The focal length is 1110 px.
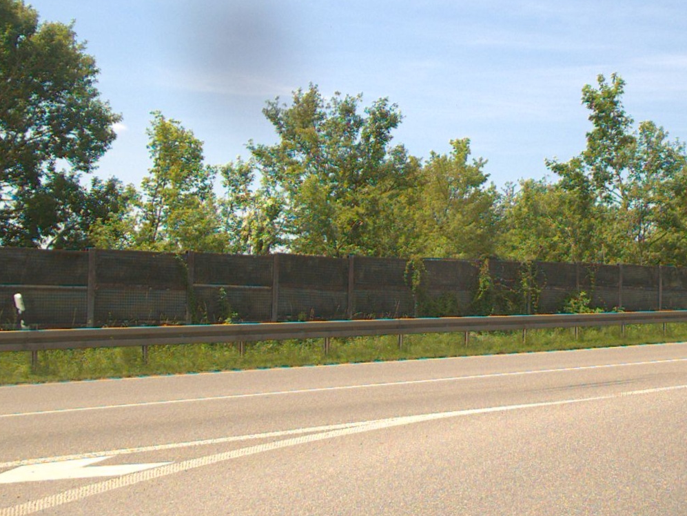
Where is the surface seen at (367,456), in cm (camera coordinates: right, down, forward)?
(21, 166, 977)

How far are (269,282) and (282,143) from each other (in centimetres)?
1025

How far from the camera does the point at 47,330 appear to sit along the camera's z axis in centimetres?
1975

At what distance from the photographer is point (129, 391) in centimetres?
1628

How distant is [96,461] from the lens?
957 centimetres

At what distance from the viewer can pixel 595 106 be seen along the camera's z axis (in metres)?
42.1

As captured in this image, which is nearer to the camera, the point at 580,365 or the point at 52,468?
the point at 52,468

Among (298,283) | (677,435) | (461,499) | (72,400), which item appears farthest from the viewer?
(298,283)

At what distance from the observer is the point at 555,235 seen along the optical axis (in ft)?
129

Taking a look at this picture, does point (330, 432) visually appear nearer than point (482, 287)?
Yes

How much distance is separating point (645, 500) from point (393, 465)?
2271mm

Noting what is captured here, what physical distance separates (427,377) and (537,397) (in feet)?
12.3

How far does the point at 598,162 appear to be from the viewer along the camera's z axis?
142 feet

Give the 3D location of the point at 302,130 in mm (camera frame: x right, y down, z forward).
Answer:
(-1075, -3217, 29793)

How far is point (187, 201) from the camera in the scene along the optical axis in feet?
75.8

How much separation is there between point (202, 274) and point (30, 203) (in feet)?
36.0

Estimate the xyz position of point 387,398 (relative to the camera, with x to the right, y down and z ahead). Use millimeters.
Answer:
(579, 1752, 14607)

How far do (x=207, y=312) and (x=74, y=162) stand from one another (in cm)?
1025

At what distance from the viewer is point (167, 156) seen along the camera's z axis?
2678cm

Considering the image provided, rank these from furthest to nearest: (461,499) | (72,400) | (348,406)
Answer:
(72,400) → (348,406) → (461,499)

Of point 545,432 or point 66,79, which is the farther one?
point 66,79

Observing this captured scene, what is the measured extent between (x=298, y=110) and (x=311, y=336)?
11413 millimetres

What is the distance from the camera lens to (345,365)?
69.3ft
